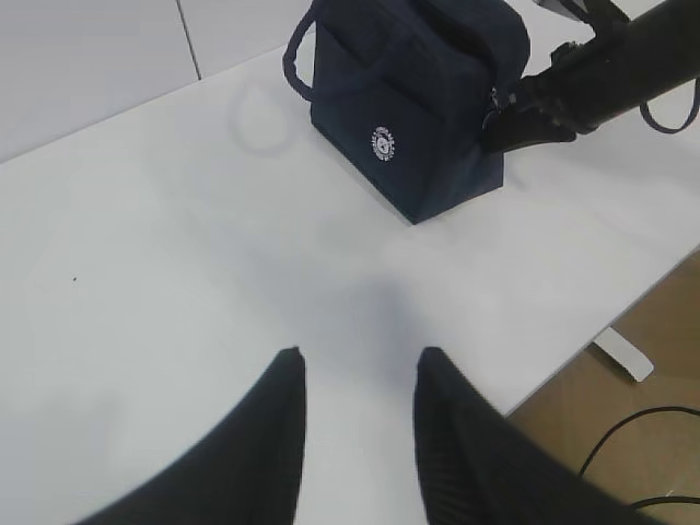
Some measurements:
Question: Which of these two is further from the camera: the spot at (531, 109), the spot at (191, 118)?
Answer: the spot at (191, 118)

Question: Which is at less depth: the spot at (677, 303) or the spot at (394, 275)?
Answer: the spot at (394, 275)

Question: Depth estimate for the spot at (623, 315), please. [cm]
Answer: about 50 cm

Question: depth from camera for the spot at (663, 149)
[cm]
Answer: about 61 cm

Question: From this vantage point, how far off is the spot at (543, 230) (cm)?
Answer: about 55 cm

